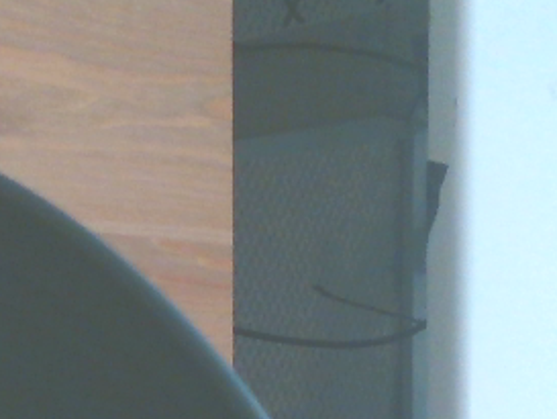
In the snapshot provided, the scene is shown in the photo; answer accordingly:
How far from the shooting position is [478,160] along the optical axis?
59.6cm

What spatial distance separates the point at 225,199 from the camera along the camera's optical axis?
1.568 ft

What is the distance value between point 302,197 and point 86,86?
144.1 centimetres

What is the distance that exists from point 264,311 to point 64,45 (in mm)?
1367

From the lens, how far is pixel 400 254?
2.060 metres

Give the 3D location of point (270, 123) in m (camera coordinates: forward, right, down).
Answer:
(0.880, -0.006, -0.060)

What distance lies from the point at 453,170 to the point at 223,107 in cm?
15.0

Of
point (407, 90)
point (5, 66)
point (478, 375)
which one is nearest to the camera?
point (5, 66)

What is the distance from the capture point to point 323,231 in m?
1.896

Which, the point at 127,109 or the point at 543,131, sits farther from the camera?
the point at 543,131

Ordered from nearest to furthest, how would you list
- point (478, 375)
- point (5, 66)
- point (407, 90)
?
1. point (5, 66)
2. point (478, 375)
3. point (407, 90)

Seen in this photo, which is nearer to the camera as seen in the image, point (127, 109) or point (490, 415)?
point (127, 109)

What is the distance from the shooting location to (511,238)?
61.4cm

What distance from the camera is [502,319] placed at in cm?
60.2

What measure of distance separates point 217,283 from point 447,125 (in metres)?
0.174

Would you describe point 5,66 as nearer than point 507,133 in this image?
Yes

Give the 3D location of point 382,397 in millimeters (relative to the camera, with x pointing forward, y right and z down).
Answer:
(1986, 167, 301)

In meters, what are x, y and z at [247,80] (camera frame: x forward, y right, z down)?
(0.890, -0.022, -0.091)

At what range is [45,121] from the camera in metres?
0.408

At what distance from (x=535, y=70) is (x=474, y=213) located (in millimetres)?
99

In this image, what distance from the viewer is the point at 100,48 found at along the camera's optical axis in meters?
0.430

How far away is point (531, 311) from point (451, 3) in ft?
0.507

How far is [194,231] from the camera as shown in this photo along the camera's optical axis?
1.517ft
